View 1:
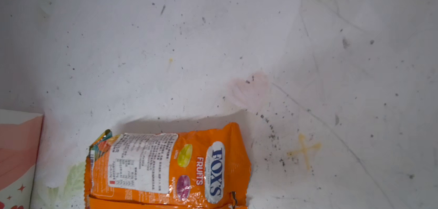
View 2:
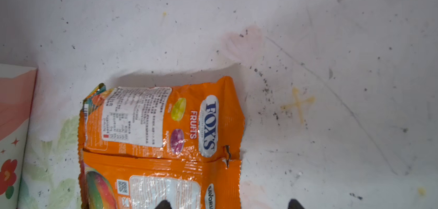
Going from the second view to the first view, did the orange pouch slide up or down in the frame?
down
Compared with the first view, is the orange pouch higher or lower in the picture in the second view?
higher
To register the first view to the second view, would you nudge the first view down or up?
up
